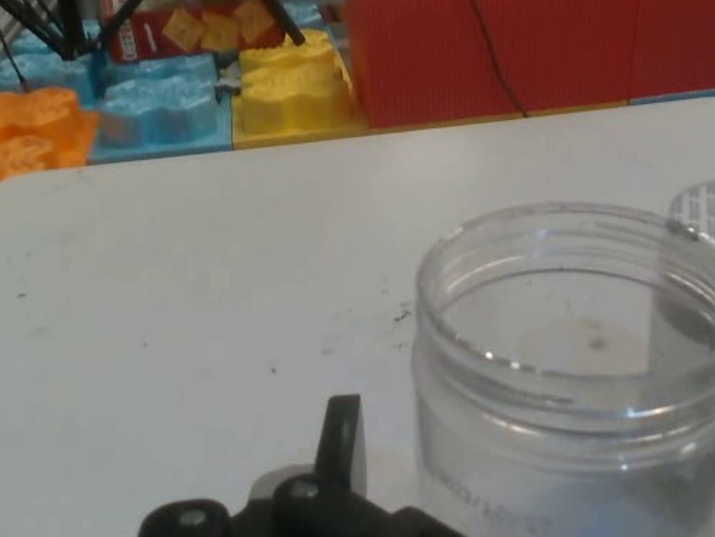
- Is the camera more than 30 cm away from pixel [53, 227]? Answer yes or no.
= Yes
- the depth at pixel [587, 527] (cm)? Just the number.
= 14.7
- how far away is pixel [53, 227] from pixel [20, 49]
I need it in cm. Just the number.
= 62.5
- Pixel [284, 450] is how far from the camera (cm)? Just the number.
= 37.4
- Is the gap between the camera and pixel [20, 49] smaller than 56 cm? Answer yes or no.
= No
